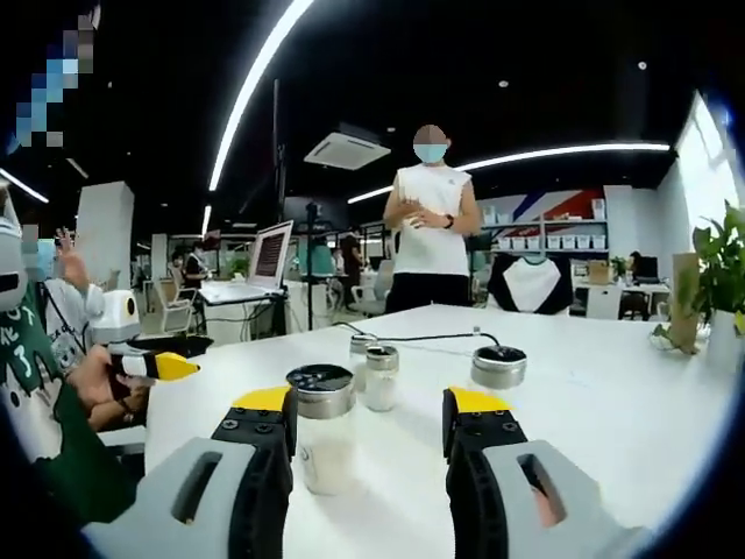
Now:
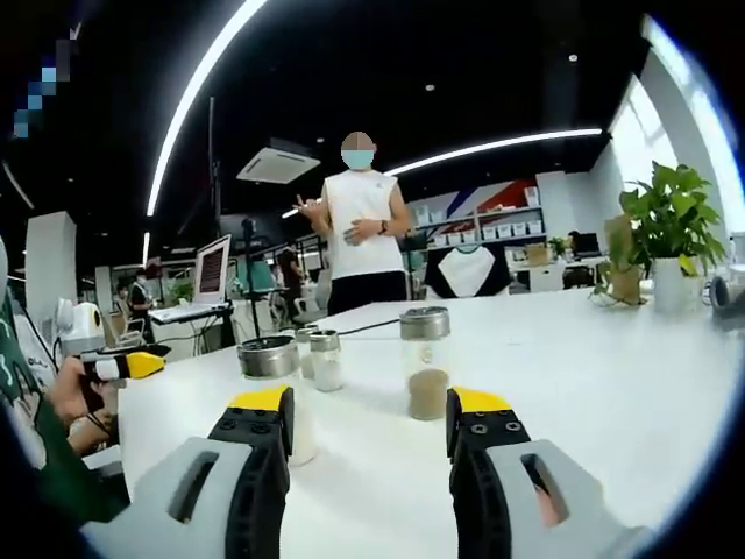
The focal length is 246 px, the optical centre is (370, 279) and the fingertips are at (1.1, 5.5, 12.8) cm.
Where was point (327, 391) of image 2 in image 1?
[377, 411]
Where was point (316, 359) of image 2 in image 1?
[370, 375]
